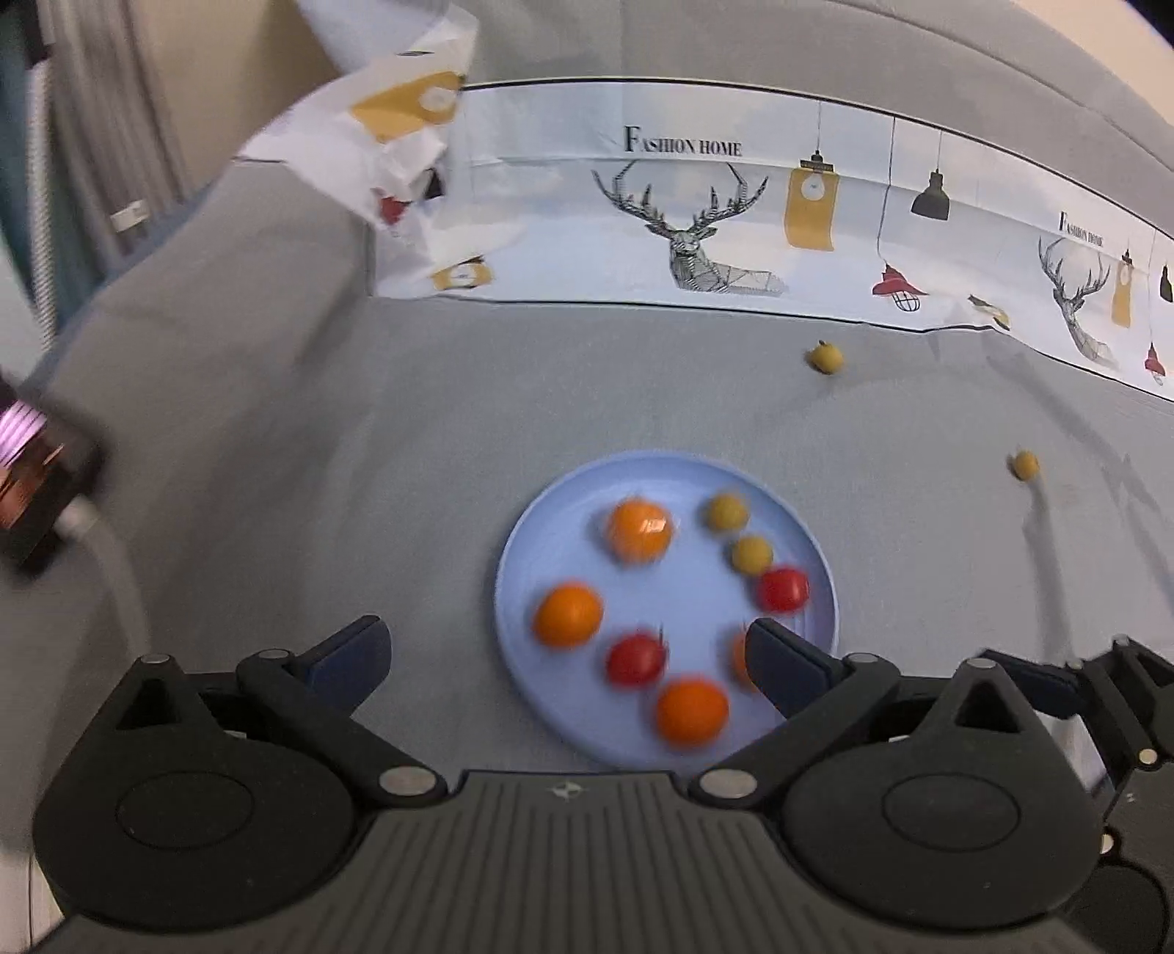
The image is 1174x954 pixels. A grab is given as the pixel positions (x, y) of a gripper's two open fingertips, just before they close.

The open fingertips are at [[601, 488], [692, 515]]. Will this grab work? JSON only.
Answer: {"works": false, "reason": "misses"}

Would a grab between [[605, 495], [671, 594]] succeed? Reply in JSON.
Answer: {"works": true}

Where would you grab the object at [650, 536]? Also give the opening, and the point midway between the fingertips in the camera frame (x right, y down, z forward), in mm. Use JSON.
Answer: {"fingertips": [[588, 531], [686, 553]], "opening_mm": 60, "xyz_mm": [39, 31, 324]}

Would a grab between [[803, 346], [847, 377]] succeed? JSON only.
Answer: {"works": true}

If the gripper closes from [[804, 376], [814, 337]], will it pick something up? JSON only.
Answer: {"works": false, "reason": "slips"}

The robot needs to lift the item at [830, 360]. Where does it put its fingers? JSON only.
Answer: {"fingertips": [[799, 358], [848, 365]]}

